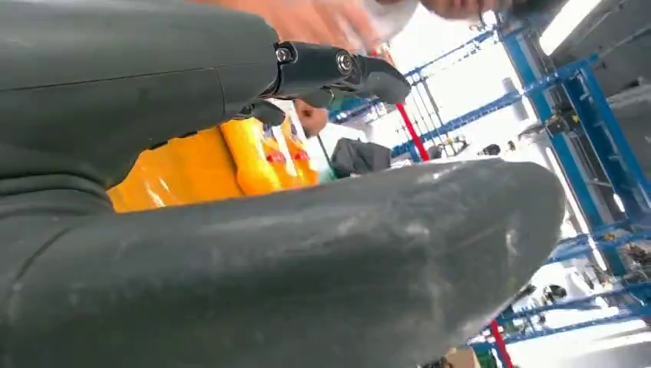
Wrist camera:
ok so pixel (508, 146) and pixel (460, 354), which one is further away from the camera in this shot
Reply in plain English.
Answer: Of pixel (508, 146) and pixel (460, 354), the camera is farther from pixel (508, 146).
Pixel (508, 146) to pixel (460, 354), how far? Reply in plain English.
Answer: The distance separating pixel (508, 146) and pixel (460, 354) is roughly 3.34 m.
